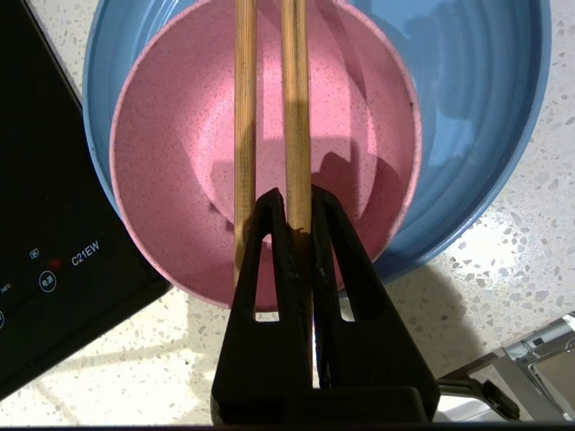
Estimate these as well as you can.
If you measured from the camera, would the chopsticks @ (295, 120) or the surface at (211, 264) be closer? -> the chopsticks @ (295, 120)
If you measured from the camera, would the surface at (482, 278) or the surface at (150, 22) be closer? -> the surface at (482, 278)
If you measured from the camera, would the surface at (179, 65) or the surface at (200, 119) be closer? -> the surface at (179, 65)
